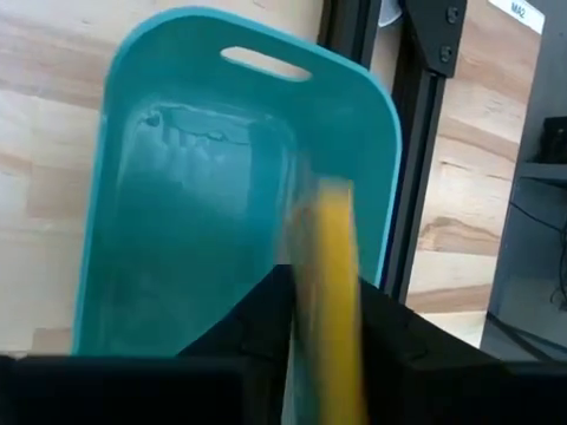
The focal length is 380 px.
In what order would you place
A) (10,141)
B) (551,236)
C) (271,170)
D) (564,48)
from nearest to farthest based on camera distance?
1. (10,141)
2. (271,170)
3. (551,236)
4. (564,48)

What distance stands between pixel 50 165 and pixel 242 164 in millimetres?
76

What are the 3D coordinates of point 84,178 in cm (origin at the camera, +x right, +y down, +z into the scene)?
(-7.8, -1.3, 14.8)

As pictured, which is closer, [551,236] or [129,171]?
[129,171]

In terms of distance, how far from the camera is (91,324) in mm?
148

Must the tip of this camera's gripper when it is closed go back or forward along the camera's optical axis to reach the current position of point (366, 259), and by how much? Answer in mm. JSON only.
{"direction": "forward", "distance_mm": 43}

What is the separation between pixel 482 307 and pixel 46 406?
32.2cm

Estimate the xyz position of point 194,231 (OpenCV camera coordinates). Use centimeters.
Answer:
(-3.9, 0.8, 16.6)

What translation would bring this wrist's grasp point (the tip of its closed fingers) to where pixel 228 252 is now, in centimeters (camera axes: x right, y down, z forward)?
(-3.3, -0.1, 6.5)

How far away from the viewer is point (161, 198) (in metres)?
0.157

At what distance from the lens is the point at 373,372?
0.068 meters

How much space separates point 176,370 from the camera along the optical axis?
0.113 ft

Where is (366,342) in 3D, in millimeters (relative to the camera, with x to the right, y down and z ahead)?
(15, 24, 72)

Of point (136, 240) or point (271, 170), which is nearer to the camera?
point (136, 240)

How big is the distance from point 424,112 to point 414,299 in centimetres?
12.1

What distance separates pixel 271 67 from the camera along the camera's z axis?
144 millimetres

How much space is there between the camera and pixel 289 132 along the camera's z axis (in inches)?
6.93

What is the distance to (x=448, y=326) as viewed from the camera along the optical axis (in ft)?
0.915

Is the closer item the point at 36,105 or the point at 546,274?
the point at 36,105

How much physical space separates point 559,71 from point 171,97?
2.133 meters

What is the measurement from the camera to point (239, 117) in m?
0.166

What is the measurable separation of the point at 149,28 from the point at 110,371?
8.7cm

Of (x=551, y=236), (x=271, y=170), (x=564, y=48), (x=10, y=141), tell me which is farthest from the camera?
(x=564, y=48)

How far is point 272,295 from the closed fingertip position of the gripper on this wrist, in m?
0.028

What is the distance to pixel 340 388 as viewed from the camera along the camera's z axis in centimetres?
7.0

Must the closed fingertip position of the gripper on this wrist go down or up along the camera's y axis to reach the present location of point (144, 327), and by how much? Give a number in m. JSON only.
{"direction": "down", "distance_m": 0.030}

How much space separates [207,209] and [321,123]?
0.202 feet
